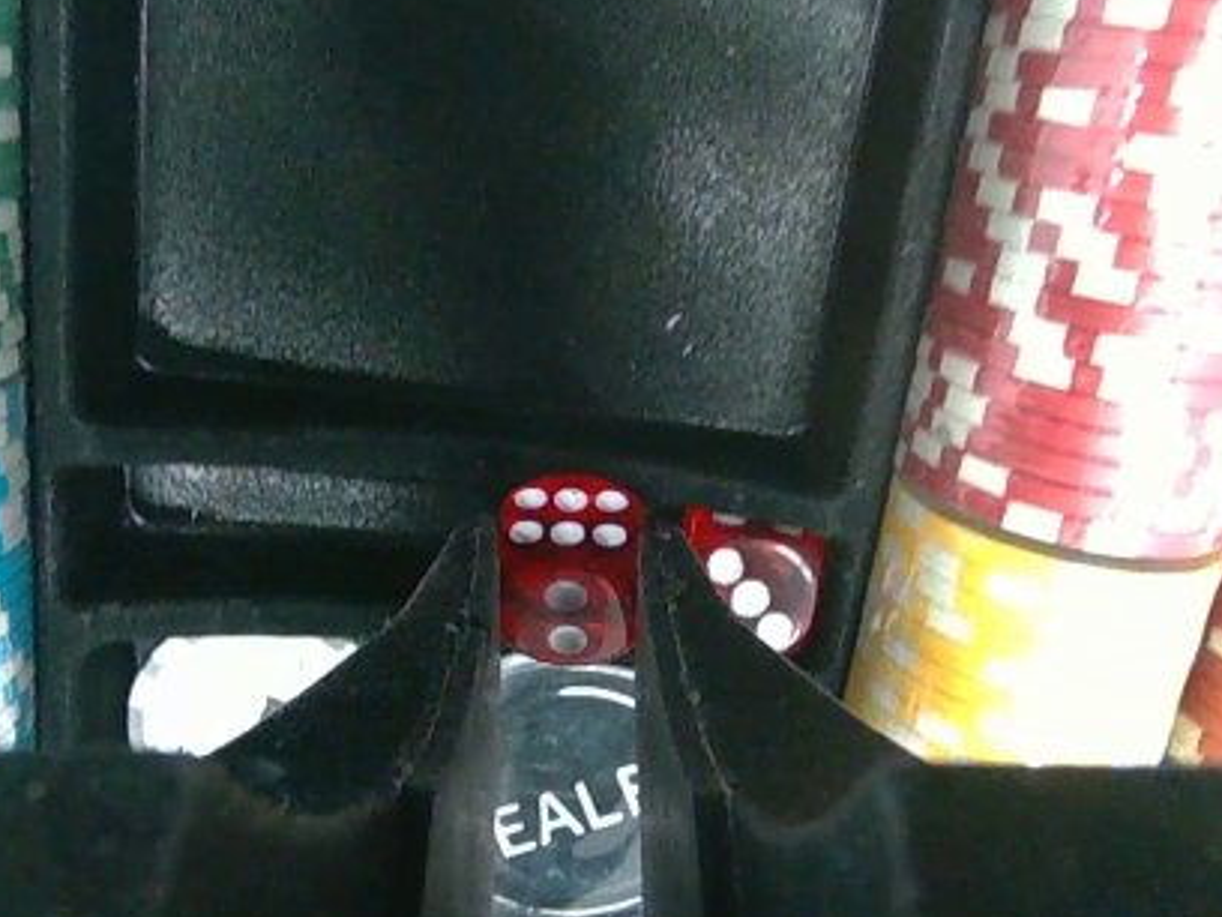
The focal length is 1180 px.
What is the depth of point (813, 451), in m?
0.156
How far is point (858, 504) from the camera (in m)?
0.147
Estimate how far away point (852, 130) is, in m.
0.150
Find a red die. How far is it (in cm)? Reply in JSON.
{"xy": [567, 525], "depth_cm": 14.6}
